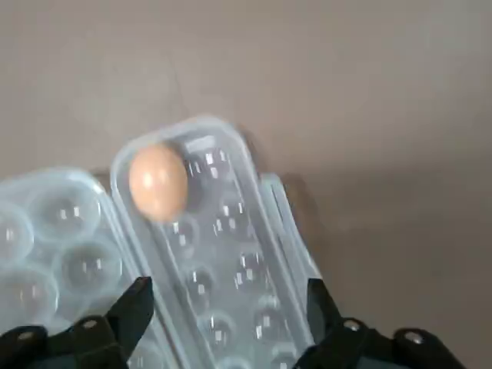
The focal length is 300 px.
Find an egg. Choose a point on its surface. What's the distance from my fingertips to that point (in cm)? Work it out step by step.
Where the fingertips would meet: pixel (231, 285), depth ≈ 15.6 cm
Egg: pixel (157, 182), depth ≈ 20.9 cm
Forward = object depth - fingertip depth = 20.9 - 15.6 = 5.3 cm
Right of the fingertips ≈ -5.4 cm
Down from the fingertips ≈ -5.5 cm
Straight-line distance = sqrt(forward^2 + right^2 + down^2) = sqrt(5.3^2 + (-5.4)^2 + (-5.5)^2) = 9.4 cm
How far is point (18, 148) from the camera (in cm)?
24.9
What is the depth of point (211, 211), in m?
0.245
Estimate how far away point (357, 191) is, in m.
0.243
